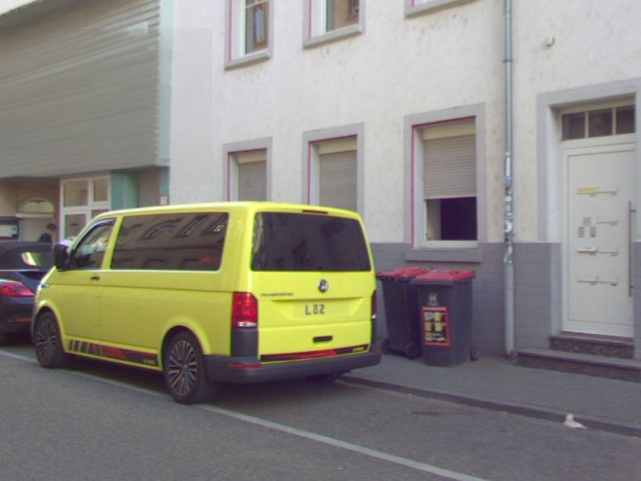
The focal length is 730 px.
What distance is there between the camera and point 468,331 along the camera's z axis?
8.35 m

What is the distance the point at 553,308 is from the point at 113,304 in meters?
4.74

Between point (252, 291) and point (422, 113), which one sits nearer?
point (252, 291)

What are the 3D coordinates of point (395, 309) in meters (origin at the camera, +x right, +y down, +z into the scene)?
(0.93, 0.81, 8.88)

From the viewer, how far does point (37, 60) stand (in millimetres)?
17605

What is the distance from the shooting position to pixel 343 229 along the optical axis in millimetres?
7340

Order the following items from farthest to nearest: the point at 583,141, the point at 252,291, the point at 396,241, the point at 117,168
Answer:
1. the point at 117,168
2. the point at 396,241
3. the point at 583,141
4. the point at 252,291

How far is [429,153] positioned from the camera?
380 inches

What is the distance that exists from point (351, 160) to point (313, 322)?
14.2 ft

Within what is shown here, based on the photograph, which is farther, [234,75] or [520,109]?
[234,75]

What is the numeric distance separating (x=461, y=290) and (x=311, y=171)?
388 cm

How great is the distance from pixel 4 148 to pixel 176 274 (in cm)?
1342

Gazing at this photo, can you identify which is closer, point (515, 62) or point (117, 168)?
point (515, 62)

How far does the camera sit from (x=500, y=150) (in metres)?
8.47

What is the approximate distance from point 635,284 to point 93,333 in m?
5.90

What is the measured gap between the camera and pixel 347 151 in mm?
10917

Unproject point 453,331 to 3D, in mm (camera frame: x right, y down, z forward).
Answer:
(1538, 1012, 8250)

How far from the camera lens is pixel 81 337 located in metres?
8.75

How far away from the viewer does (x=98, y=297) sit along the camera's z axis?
8.48 meters

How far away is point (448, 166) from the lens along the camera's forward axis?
941 cm

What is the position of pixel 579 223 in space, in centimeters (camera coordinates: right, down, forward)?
(293, -18, 789)

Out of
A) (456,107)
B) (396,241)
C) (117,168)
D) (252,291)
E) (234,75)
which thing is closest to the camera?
(252,291)

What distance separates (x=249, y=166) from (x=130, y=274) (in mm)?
5160
